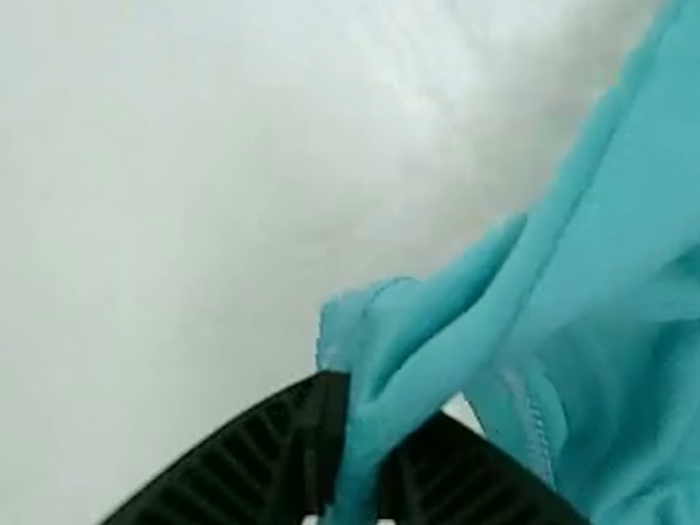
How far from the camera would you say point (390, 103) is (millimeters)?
Estimated at 272 millimeters.
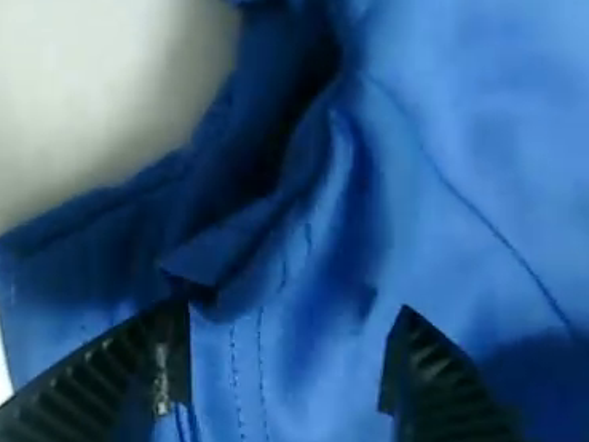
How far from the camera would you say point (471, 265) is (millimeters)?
Estimated at 142 millimeters.
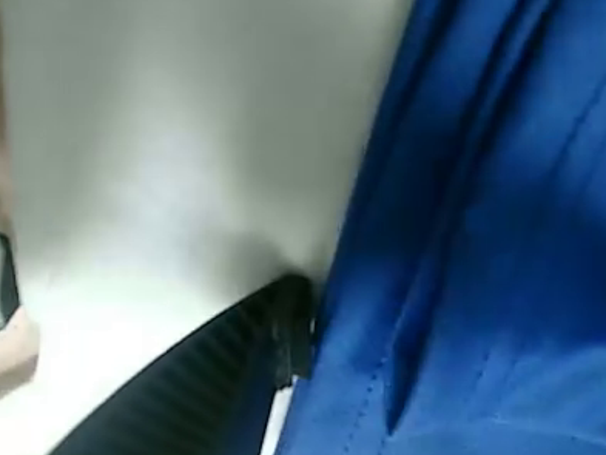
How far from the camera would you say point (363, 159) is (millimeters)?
Estimated at 113 millimeters.
